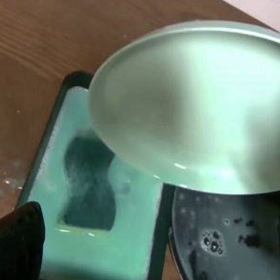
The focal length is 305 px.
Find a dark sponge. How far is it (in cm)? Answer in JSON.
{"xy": [90, 181], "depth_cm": 41.2}
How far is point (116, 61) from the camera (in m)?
0.198
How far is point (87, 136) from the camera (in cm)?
43.4
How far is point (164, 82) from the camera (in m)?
0.216
